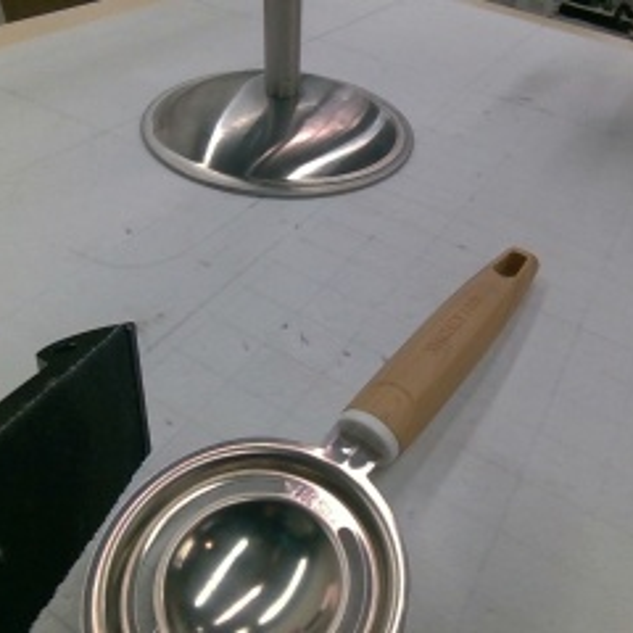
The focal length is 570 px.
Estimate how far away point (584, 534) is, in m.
0.165
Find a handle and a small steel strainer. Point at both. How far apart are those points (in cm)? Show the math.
Handle: at (396, 402), depth ≈ 16.7 cm
Small steel strainer: at (251, 547), depth ≈ 15.0 cm
Difference across the image ≈ 5.3 cm
Depth difference = 16.7 - 15.0 = 1.7 cm
Distance = √(difference across the image² + depth difference²) = √(5.3² + 1.7²) = 5.6 cm
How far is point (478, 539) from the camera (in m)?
0.160
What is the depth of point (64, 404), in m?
0.070
